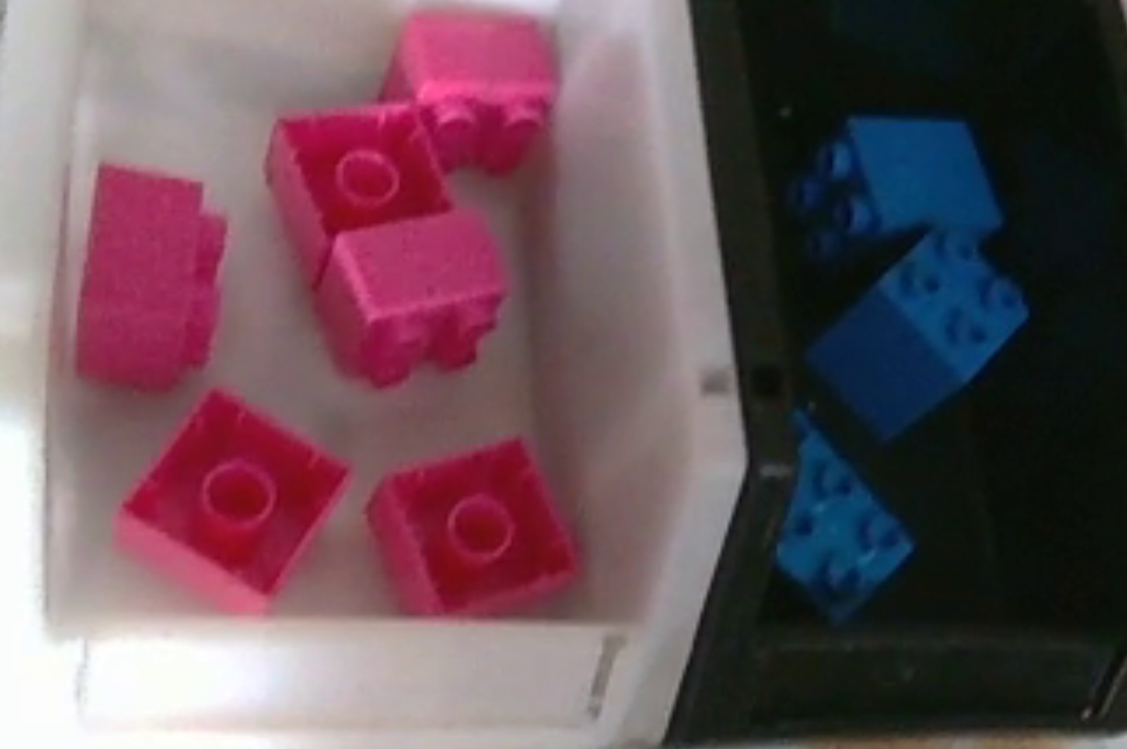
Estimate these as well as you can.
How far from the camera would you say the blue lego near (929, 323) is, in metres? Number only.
0.319
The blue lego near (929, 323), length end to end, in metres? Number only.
0.048
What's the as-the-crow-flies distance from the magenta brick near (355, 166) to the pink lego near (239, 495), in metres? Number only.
0.078
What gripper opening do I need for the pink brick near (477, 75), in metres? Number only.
0.039
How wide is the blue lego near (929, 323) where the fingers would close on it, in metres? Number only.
0.031
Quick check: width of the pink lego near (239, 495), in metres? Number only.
0.030
